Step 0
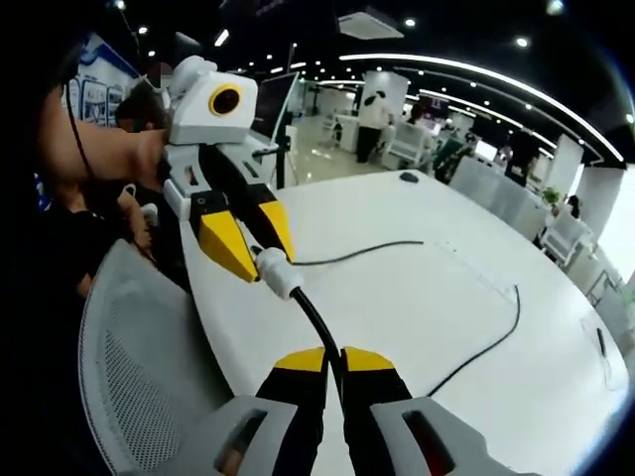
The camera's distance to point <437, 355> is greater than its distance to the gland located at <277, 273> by 164 millimetres.
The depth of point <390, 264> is 443 millimetres.
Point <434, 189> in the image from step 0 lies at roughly 889 millimetres from the camera.
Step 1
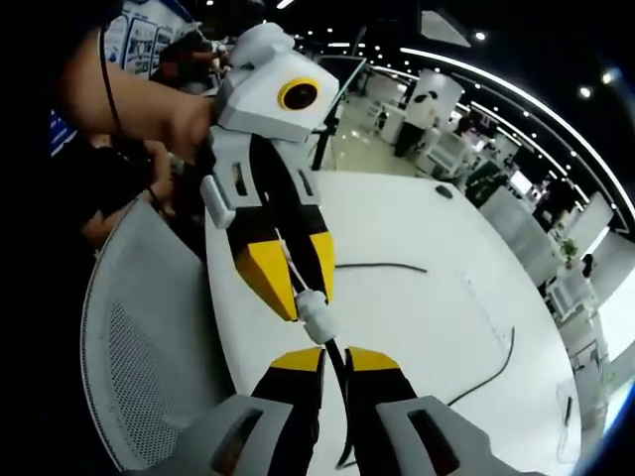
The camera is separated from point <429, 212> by 675 millimetres.
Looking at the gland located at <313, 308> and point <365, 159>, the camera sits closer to the gland located at <313, 308>.
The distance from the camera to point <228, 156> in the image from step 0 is 156 millimetres.
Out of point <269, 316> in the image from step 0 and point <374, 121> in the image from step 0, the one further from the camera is point <374, 121> in the image from step 0.
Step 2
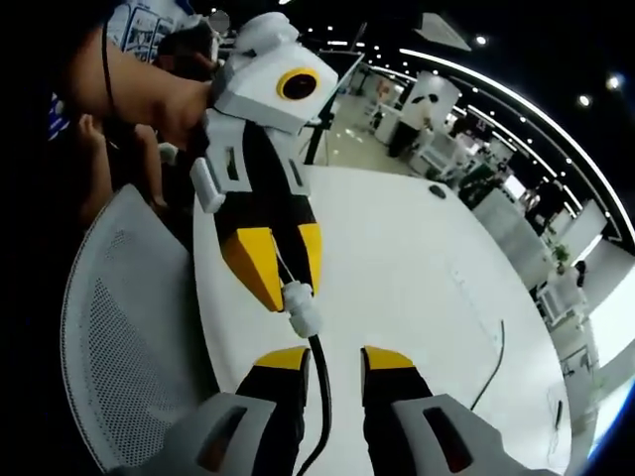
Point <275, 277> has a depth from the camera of 106 millimetres.
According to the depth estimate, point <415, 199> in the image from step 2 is 730 millimetres from the camera.
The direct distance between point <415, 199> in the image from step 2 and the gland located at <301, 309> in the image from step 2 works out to 740 millimetres.
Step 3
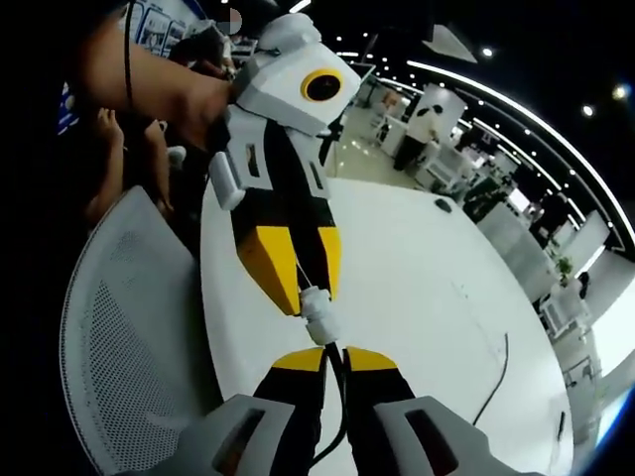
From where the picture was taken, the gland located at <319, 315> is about 108 millimetres away.
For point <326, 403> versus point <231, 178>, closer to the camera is point <231, 178>.
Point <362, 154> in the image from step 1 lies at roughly 2923 millimetres from the camera.
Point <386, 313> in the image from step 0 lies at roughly 340 millimetres from the camera.
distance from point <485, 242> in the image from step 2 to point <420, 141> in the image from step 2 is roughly 2937 millimetres
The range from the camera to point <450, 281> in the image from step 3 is 505 millimetres.
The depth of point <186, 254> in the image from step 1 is 299 millimetres.
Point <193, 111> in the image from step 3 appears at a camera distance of 110 millimetres.
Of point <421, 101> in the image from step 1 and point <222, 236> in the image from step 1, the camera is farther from point <421, 101> in the image from step 1.
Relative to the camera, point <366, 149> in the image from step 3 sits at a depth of 3547 millimetres.
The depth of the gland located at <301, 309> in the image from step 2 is 110 millimetres.
